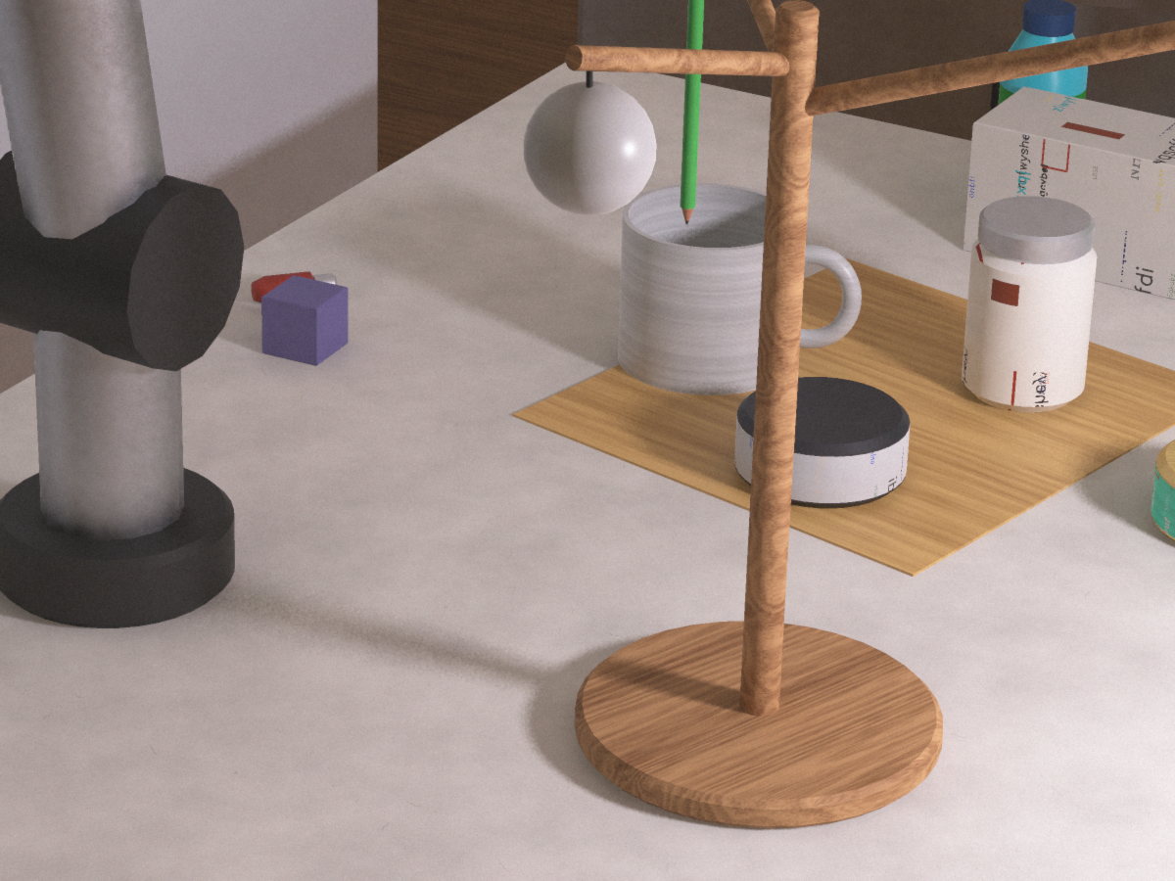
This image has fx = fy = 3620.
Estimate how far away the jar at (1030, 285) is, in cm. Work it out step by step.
Real size ~ 11.1 cm
Edge pixels: (1021, 411), (1038, 197)
Apparent size = sqrt((1038 - 1021)**2 + (411 - 197)**2) = 215 px
Distance from the camera = focal length * real size / apparent size = 3620 * 11.1 / 215 = 186.9 cm
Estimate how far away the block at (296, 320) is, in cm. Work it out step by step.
Real size ~ 4.5 cm
Edge pixels: (261, 320), (347, 320)
Apparent size = 347 - 261 = 86 px
Distance from the camera = focal length * real size / apparent size = 3620 * 4.5 / 86 = 189.4 cm
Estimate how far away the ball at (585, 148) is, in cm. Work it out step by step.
Real size ~ 4.9 cm
Edge pixels: (524, 148), (655, 148)
Apparent size = 655 - 524 = 131 px
Distance from the camera = focal length * real size / apparent size = 3620 * 4.9 / 131 = 135.4 cm
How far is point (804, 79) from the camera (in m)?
1.427
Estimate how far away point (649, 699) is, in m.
1.563
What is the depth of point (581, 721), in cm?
154.7
